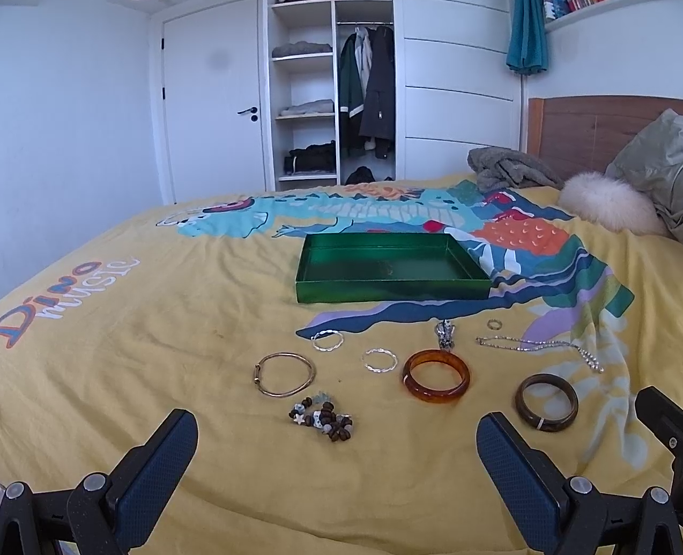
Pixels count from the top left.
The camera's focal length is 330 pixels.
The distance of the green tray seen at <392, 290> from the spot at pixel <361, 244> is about 217mm.
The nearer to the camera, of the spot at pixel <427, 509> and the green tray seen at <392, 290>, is the spot at pixel <427, 509>.
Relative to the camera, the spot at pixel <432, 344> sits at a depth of 395mm.
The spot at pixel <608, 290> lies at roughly 398mm from the camera.
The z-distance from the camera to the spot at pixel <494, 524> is 182mm.
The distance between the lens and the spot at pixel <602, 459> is 203mm.
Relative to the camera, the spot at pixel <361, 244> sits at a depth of 673mm.
